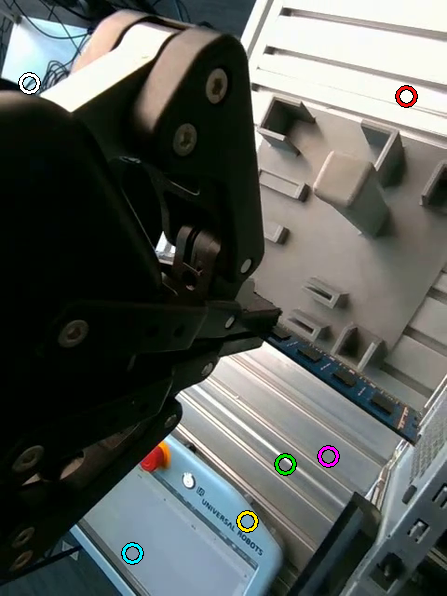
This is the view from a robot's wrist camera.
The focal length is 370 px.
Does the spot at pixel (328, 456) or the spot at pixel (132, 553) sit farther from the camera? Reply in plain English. I'd go with the spot at pixel (132, 553).
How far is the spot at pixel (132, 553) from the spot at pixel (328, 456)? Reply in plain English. approx 29.8cm
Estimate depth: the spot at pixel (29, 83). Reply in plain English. Close to 179.7cm.
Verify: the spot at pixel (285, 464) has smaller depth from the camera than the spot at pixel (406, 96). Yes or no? no
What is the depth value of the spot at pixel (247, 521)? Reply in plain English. Close to 36.9cm.
